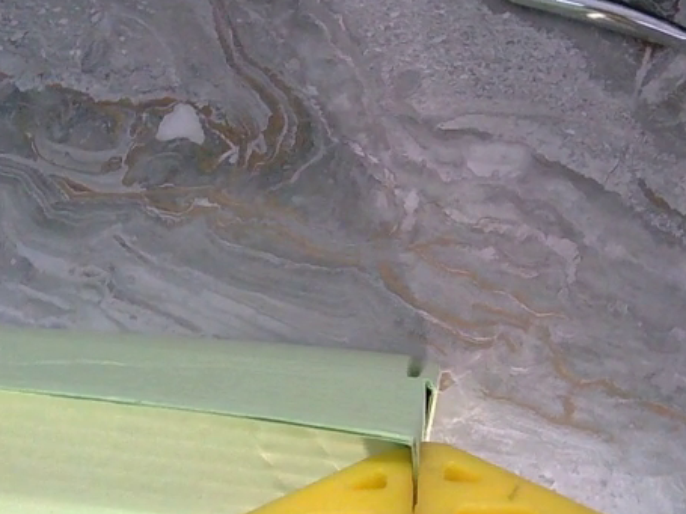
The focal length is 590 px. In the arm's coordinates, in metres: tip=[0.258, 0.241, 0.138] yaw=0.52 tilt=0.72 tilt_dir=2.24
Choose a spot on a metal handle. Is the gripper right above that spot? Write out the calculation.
Metal handle: at (609, 8)
Going straight down, the gripper lands at: (457, 444)
Error right in the image ≈ 0.066 m
Error up in the image ≈ 0.162 m
Image right, in the arm's axes = (cos(yaw), sin(yaw)) = (cos(0.52), sin(0.52)) = (0.868, 0.497)
Image up, in the arm's axes = (-sin(yaw), cos(yaw)) = (-0.497, 0.868)
Move = error right × image right + error up × image up = 0.066 × (0.868, 0.497) + 0.162 × (-0.497, 0.868) = (-0.023, 0.173) m
Target = tip + move = (0.258, 0.241) + (-0.023, 0.173) = (0.235, 0.414) m
Length of the move = √((-0.023)² + 0.173²) = 0.175 m
Lined up (within 0.02 m)? 0.175 ≥ 0.02, so no
